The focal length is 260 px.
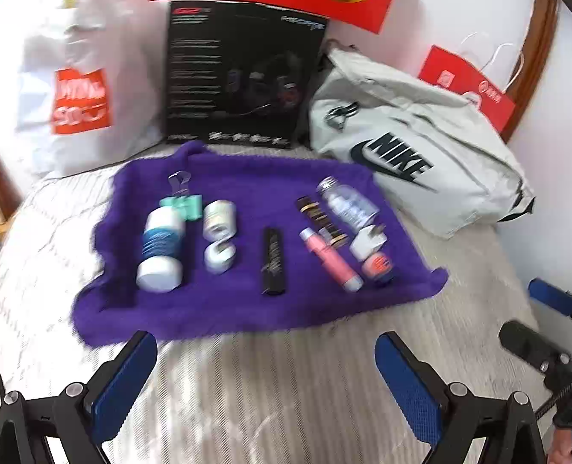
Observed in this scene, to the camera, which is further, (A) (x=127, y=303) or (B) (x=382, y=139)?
(B) (x=382, y=139)

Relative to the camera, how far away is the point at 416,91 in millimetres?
311

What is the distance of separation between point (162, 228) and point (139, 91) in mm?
204

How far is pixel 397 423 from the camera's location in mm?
181

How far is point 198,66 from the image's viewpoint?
0.29 m

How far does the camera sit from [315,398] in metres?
0.19

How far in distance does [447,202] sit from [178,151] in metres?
0.37

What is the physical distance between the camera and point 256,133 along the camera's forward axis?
0.39 m

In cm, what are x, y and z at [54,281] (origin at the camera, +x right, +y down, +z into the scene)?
(-24.0, 4.5, 19.1)

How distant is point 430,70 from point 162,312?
574 mm

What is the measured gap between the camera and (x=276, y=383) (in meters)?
0.19

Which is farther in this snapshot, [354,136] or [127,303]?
[354,136]

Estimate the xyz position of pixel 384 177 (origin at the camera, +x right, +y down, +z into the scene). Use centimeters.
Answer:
(14.7, -8.4, 36.9)

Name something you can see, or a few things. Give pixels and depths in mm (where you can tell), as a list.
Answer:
- brown tube (319, 220): 309 mm
- clear bottle (349, 206)
- white jar (220, 219): 253 mm
- purple towel (227, 308)
- white charger (368, 242): 281 mm
- orange-blue tin (377, 268): 271 mm

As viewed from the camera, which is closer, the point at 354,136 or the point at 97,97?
the point at 97,97

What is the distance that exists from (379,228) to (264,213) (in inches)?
5.32

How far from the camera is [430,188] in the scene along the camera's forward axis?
33.5 centimetres

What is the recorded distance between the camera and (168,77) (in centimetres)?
28.9
